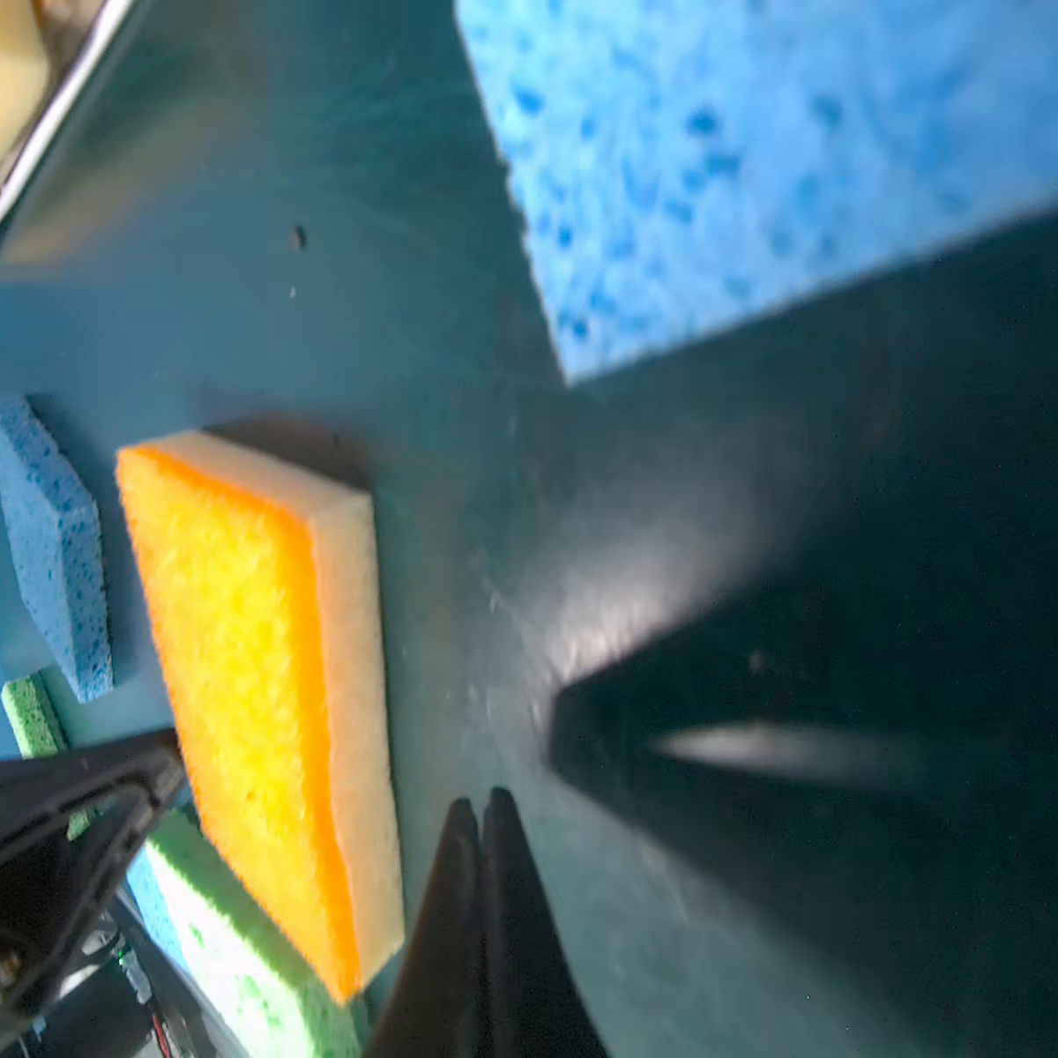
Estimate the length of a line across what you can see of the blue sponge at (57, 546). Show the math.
True span ≈ 13.3 cm
Edges: (28, 406), (89, 700)
Apparent span = √((89 − 28)² + (700 − 406)²) = 300 px
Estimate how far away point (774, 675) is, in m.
0.07
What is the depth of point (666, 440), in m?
0.07
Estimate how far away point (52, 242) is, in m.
0.19
